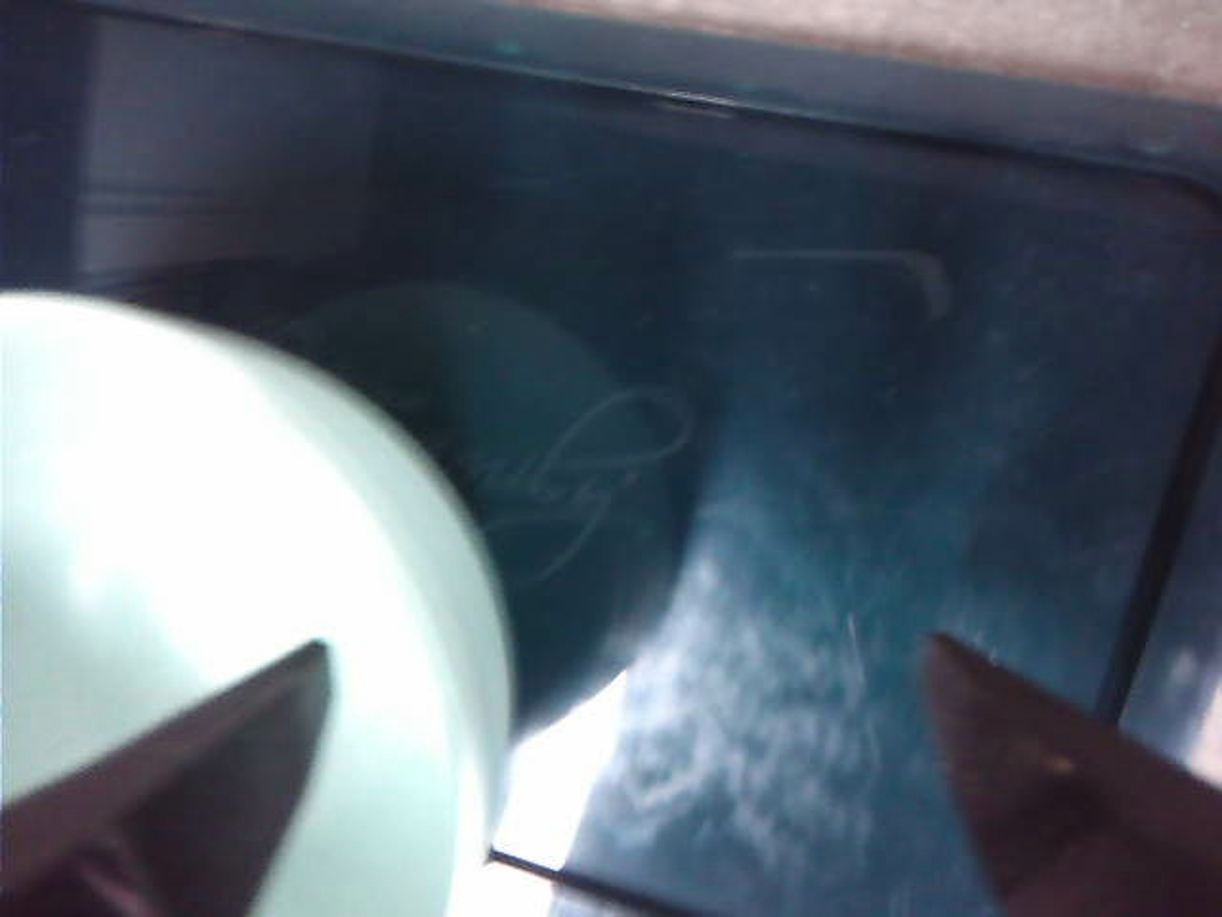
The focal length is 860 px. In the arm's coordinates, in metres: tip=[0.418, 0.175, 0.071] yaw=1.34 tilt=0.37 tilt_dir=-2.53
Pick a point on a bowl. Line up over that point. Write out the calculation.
Bowl: pixel (231, 575)
Spot straight below the gripper: (681, 599)
Offset right in the image ≈ -0.081 m
Offset up in the image ≈ 0.001 m
Image right, in the arm's axes = (cos(yaw), sin(yaw)) = (cos(1.34), sin(1.34)) = (0.229, 0.973)
Image up, in the arm's axes = (-sin(yaw), cos(yaw)) = (-0.973, 0.229)
Move = offset right * image right + offset up * image up = -0.081 * (0.229, 0.973) + 0.001 * (-0.973, 0.229) = (-0.020, -0.079) m
Target = tip + move = (0.418, 0.175) + (-0.020, -0.079) = (0.398, 0.096) m
Length of the move = sqrt((-0.020)^2 + (-0.079)^2) = 0.081 m
Lined up to begin with (within 0.02 m)? 0.081 >= 0.02, so no
